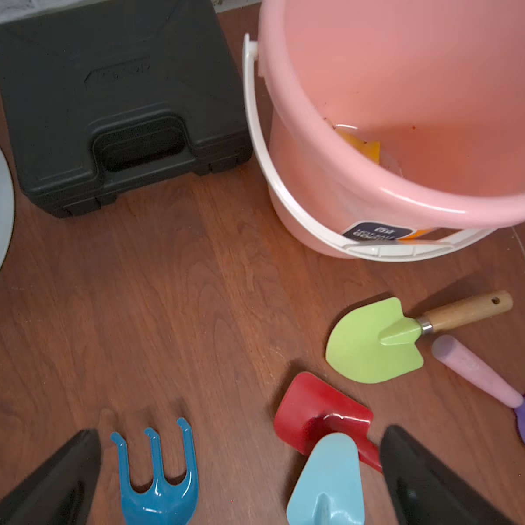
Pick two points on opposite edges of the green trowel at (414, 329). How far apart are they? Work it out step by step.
Physical size ≈ 19.8 cm
Edges: (326, 359), (511, 297)
Size in pixels = sqrt((511 - 326)^2 + (359 - 297)^2) = 195 px
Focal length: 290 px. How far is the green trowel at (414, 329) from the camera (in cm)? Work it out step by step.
Depth = focal length * physical size / size in pixels = 290 * 19.8 / 195 = 29.4 cm
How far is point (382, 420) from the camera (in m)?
0.305
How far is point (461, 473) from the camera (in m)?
0.300
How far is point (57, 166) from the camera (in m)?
0.273
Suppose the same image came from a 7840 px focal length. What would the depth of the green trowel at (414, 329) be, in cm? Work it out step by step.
Depth = focal length * physical size / size in pixels = 7840 * 19.8 / 195 = 796.1 cm
